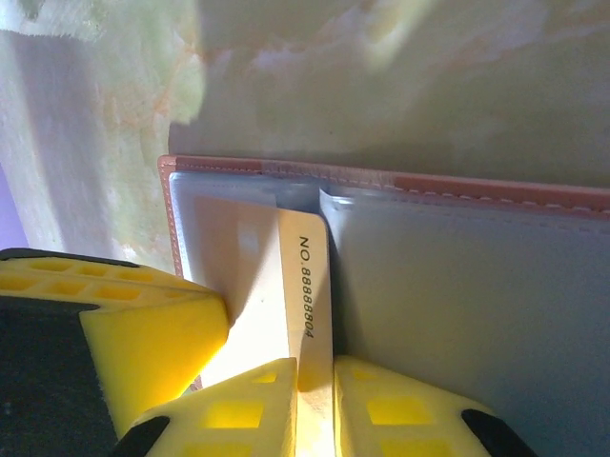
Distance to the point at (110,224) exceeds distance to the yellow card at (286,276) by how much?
Roughly 4.7 inches farther from the camera.

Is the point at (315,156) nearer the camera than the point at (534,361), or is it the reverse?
The point at (534,361), I think.

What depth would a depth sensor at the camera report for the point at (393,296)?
I'd say 3.0 inches.

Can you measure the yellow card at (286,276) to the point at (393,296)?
~1.1 inches

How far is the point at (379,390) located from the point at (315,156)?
Around 2.1 inches.

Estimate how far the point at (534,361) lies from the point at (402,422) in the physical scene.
About 1.0 inches, straight-line.

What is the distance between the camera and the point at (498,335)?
Somewhere near 2.6 inches.

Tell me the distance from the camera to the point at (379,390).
I'd say 2.8 inches.

